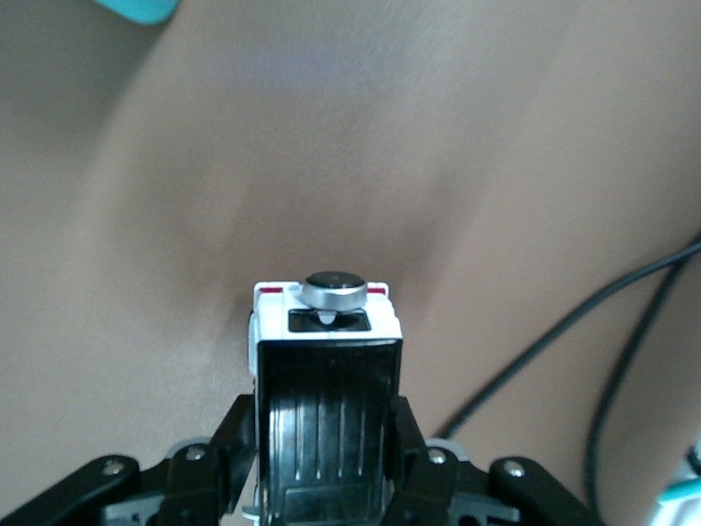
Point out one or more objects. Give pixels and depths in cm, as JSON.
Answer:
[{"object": "white jeep toy", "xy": [326, 330], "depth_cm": 12.7}]

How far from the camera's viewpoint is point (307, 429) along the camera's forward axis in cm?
12.7

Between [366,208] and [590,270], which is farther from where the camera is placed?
[590,270]

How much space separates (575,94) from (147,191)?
0.202m

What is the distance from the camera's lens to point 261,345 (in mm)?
120

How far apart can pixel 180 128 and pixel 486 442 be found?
22.1 centimetres

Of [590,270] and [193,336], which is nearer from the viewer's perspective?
[193,336]

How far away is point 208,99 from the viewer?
175 millimetres

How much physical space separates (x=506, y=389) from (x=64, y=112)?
0.245 metres

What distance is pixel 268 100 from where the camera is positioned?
0.179 m

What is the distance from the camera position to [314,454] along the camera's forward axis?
127mm

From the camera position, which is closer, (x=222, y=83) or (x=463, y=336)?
(x=222, y=83)

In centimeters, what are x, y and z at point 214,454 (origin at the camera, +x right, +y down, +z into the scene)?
(-3.6, 4.8, 10.8)

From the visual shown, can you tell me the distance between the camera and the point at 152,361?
0.190 m

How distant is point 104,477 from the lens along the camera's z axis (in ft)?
0.316

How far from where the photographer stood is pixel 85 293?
179 mm

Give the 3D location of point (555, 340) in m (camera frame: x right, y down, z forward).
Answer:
(0.110, 0.041, 0.229)

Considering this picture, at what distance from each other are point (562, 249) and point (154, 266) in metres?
0.195
